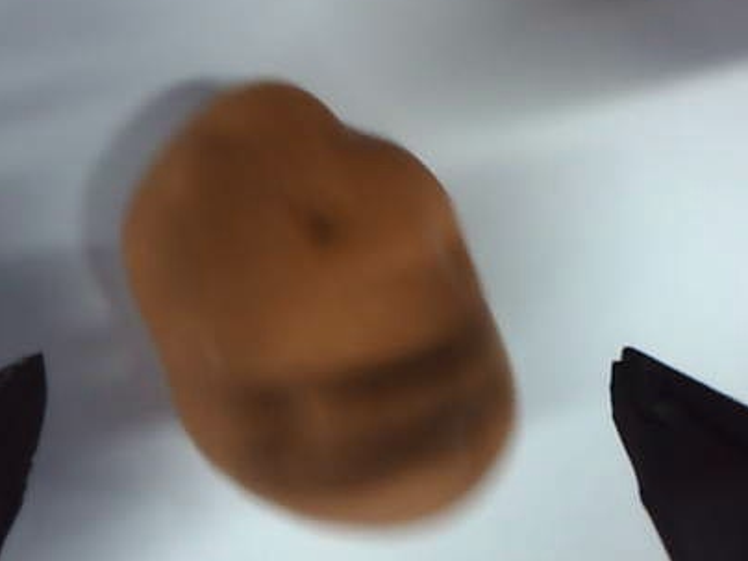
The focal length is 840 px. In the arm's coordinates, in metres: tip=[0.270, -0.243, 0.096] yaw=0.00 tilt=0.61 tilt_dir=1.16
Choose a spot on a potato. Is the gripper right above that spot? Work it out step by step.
Potato: pixel (313, 299)
Going straight down, the gripper lands at: (292, 379)
Gap right in the picture ≈ 0.004 m
Gap up in the picture ≈ 0.015 m
Picture right, in the arm's axes = (cos(yaw), sin(yaw)) = (cos(0.00), sin(0.00)) = (1.000, 0.000)
Picture up, in the arm's axes = (-sin(yaw), cos(yaw)) = (0.000, 1.000)
Move = gap right × picture right + gap up × picture up = 0.004 × (1.000, 0.000) + 0.015 × (0.000, 1.000) = (0.004, 0.015) m
New position = tip + move = (0.270, -0.243) + (0.004, 0.015) = (0.274, -0.228) m
Length of the move = √(0.004² + 0.015²) = 0.016 m
Lined up (within 0.02 m)? 0.016 < 0.02, so yes
